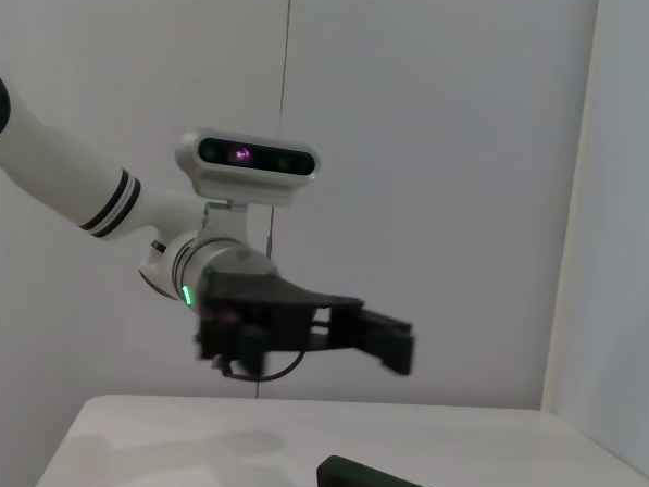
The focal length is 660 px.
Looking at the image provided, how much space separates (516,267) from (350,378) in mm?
233

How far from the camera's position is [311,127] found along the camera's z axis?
0.714 meters

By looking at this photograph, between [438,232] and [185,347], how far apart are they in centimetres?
31.1

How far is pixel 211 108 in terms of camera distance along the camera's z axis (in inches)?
27.39

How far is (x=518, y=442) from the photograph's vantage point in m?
0.671

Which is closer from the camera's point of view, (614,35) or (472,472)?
(472,472)

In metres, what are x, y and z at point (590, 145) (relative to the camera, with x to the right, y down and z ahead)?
(0.299, -0.111, 0.744)

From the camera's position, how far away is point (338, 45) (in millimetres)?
707

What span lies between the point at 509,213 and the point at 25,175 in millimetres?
531

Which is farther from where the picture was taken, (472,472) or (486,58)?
(486,58)

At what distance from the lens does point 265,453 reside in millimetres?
588

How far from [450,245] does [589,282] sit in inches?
6.08

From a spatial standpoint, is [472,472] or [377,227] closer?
[472,472]

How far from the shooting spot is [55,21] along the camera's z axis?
0.663 metres

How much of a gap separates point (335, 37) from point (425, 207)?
209mm

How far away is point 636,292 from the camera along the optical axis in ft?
2.158

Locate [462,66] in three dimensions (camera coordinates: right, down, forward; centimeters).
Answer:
(15.2, -19.5, 73.0)

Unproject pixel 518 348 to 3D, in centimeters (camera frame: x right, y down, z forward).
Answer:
(22.9, 12.4, 78.1)

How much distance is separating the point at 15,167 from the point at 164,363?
36.6cm

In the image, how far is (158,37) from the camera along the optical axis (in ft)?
2.227

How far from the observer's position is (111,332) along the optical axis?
0.708 m
